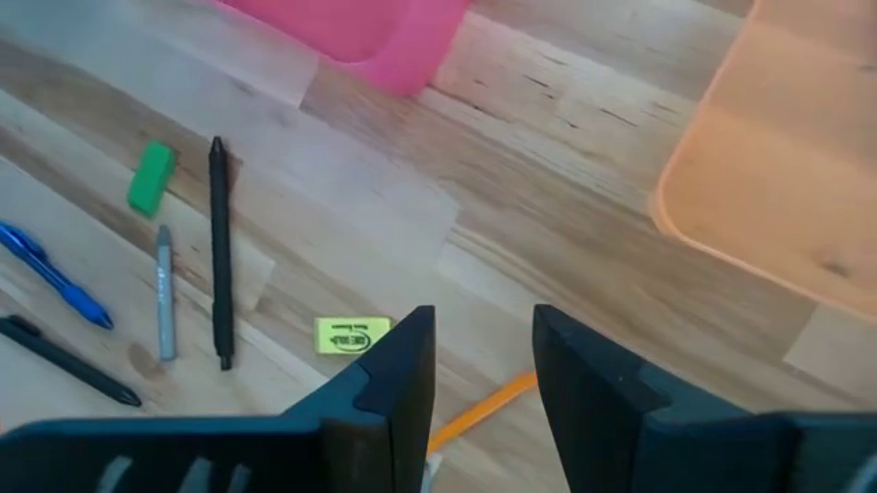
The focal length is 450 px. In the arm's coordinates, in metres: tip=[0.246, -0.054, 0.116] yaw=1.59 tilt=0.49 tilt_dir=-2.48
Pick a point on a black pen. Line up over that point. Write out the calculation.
Black pen: at (224, 303)
Going straight down, the gripper lands at: (542, 289)
Offset right in the image: about -0.193 m
Offset up in the image: about -0.013 m
Image right, in the arm's axes = (cos(yaw), sin(yaw)) = (cos(1.59), sin(1.59)) = (-0.019, 1.000)
Image up, in the arm's axes = (-sin(yaw), cos(yaw)) = (-1.000, -0.019)
Move = offset right * image right + offset up * image up = -0.193 * (-0.019, 1.000) + (-0.013) * (-1.000, -0.019) = (0.017, -0.193) m
New position = tip + move = (0.246, -0.054) + (0.017, -0.193) = (0.263, -0.247) m
Distance to move = sqrt(0.017^2 + (-0.193)^2) = 0.194 m
Lined up to begin with (within 0.02 m)? 0.194 >= 0.02, so no
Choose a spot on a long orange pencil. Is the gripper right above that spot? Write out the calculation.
Long orange pencil: at (522, 384)
Going straight down, the gripper lands at: (542, 289)
Offset right in the image: about -0.010 m
Offset up in the image: about -0.050 m
Image right, in the arm's axes = (cos(yaw), sin(yaw)) = (cos(1.59), sin(1.59)) = (-0.019, 1.000)
Image up, in the arm's axes = (-sin(yaw), cos(yaw)) = (-1.000, -0.019)
Move = offset right * image right + offset up * image up = -0.010 * (-0.019, 1.000) + (-0.050) * (-1.000, -0.019) = (0.050, -0.009) m
New position = tip + move = (0.246, -0.054) + (0.050, -0.009) = (0.296, -0.063) m
Distance to move = sqrt(0.050^2 + (-0.009)^2) = 0.051 m
Lined up (within 0.02 m)? 0.051 >= 0.02, so no
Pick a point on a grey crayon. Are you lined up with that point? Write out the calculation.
Grey crayon: at (166, 255)
Going straight down, the gripper lands at: (542, 289)
Offset right in the image: about -0.239 m
Offset up in the image: about 0.017 m
Image right, in the arm's axes = (cos(yaw), sin(yaw)) = (cos(1.59), sin(1.59)) = (-0.019, 1.000)
Image up, in the arm's axes = (-sin(yaw), cos(yaw)) = (-1.000, -0.019)
Move = offset right * image right + offset up * image up = -0.239 * (-0.019, 1.000) + 0.017 * (-1.000, -0.019) = (-0.012, -0.239) m
New position = tip + move = (0.246, -0.054) + (-0.012, -0.239) = (0.234, -0.293) m
Distance to move = sqrt((-0.012)^2 + (-0.239)^2) = 0.239 m
Lined up (within 0.02 m)? 0.239 >= 0.02, so no
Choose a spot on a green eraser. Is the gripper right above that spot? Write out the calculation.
Green eraser: at (154, 173)
Going straight down, the gripper lands at: (542, 289)
Offset right in the image: about -0.248 m
Offset up in the image: about 0.070 m
Image right, in the arm's axes = (cos(yaw), sin(yaw)) = (cos(1.59), sin(1.59)) = (-0.019, 1.000)
Image up, in the arm's axes = (-sin(yaw), cos(yaw)) = (-1.000, -0.019)
Move = offset right * image right + offset up * image up = -0.248 * (-0.019, 1.000) + 0.070 * (-1.000, -0.019) = (-0.065, -0.249) m
New position = tip + move = (0.246, -0.054) + (-0.065, -0.249) = (0.181, -0.303) m
Distance to move = sqrt((-0.065)^2 + (-0.249)^2) = 0.257 m
Lined up (within 0.02 m)? 0.257 >= 0.02, so no
